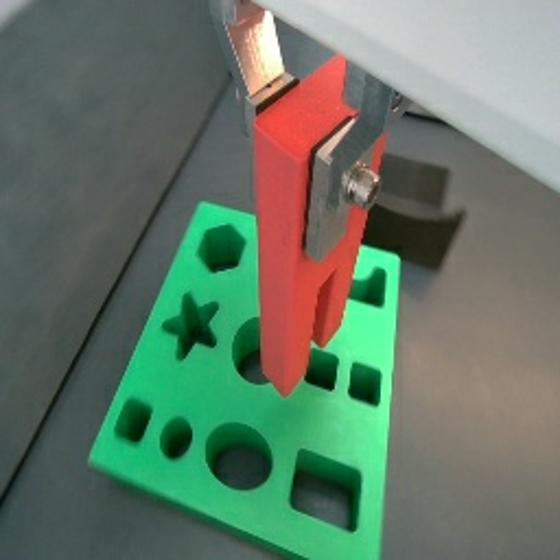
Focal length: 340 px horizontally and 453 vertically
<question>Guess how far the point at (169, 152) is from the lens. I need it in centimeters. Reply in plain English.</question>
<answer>The estimated depth of the point at (169, 152) from the camera is 48.5 centimeters.</answer>
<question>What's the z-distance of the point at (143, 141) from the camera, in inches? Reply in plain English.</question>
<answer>The distance between the lens and the point at (143, 141) is 17.7 inches.</answer>
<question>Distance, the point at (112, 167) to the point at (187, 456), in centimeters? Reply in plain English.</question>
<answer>The actual distance between the point at (112, 167) and the point at (187, 456) is close to 28.0 centimeters.</answer>
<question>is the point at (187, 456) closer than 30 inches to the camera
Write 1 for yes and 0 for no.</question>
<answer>1</answer>
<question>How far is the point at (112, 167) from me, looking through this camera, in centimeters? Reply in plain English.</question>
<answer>From the viewpoint of this photo, the point at (112, 167) is 41.1 centimeters away.</answer>
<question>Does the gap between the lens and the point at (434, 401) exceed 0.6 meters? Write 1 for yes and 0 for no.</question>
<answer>0</answer>
